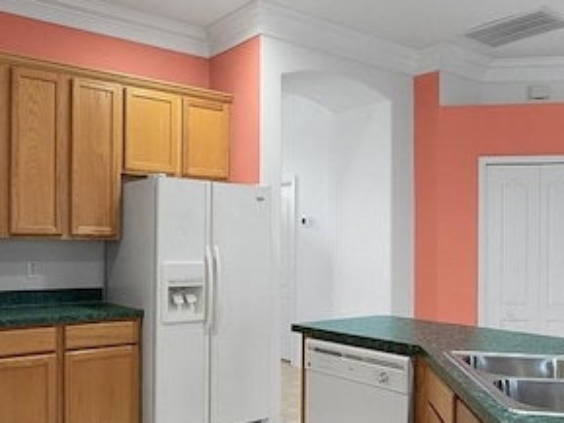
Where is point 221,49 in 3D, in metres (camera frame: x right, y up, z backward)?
(-0.47, 1.20, -4.46)

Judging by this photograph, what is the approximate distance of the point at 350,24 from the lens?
15.0ft

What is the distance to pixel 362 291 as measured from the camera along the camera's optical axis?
5310 mm

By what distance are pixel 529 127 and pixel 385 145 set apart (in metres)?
1.15

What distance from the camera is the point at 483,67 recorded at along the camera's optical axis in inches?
216

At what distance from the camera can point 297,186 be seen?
6457 mm

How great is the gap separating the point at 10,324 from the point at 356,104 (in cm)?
348

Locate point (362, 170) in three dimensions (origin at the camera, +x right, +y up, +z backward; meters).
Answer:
(0.67, 0.35, -5.39)

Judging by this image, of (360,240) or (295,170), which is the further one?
(295,170)

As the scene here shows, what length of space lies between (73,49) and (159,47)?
26.3 inches

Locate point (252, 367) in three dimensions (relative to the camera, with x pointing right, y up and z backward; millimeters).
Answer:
(-205, -1025, -3853)

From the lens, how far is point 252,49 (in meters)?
4.20

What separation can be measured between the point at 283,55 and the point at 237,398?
93.4 inches

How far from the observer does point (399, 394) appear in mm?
2599

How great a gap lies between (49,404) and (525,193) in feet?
13.3

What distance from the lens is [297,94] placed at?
208 inches

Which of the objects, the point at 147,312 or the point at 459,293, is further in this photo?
the point at 459,293

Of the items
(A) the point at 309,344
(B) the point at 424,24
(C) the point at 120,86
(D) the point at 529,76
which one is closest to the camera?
(A) the point at 309,344

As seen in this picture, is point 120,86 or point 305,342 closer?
point 305,342

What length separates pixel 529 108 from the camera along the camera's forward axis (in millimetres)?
5210

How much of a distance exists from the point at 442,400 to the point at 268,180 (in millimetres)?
2184

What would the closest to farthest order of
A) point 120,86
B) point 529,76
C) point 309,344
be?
1. point 309,344
2. point 120,86
3. point 529,76

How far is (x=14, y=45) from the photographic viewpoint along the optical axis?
3.62m
